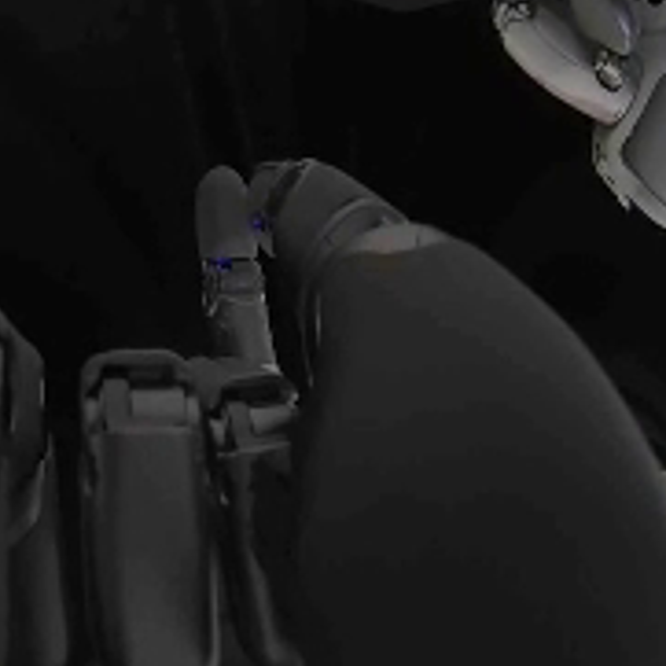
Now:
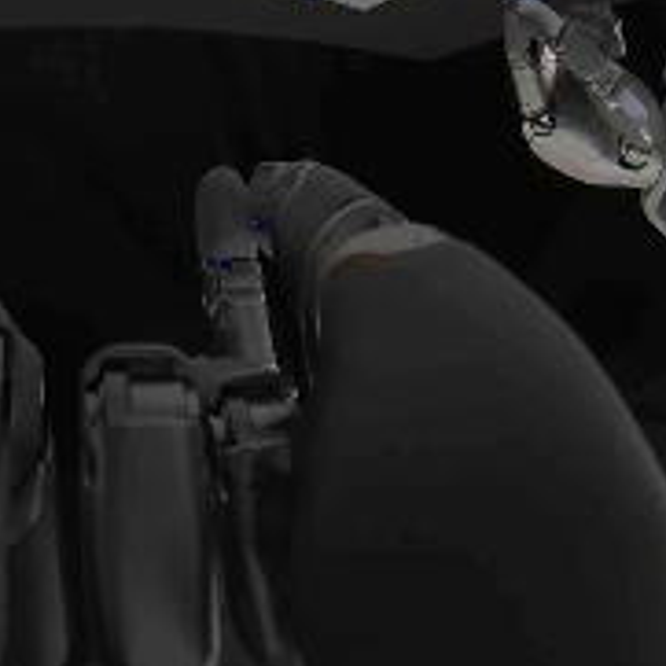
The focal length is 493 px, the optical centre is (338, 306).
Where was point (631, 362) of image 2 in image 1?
[589, 335]
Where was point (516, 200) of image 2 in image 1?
[482, 162]
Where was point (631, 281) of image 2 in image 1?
[593, 254]
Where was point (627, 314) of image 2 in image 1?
[587, 287]
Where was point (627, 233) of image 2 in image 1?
[592, 206]
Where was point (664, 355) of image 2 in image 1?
[622, 330]
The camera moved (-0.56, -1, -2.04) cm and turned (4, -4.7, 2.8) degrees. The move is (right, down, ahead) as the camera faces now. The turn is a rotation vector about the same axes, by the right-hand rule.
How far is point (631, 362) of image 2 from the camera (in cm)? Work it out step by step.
In image 1: (589, 335)
Lens distortion: too large to triangulate
Estimated depth ~ 108.1 cm
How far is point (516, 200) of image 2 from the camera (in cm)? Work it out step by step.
In image 1: (482, 162)
Lens distortion: too large to triangulate
Estimated depth ~ 102.9 cm
